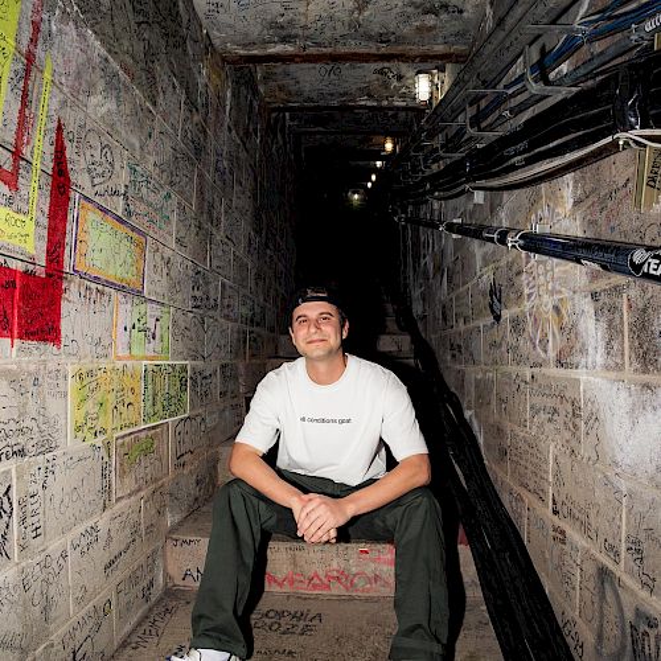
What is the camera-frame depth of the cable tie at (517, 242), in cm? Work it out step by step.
Edges: (518, 229), (518, 251)
Physical size parallel to the image plane ≈ 7.7 cm
Apparent size = 251 − 229 = 22 px
Focal length ≈ 510 px
Distance from the camera = focal length × physical size ÷ apparent size = 510 × 7.7 ÷ 22 = 178.5 cm
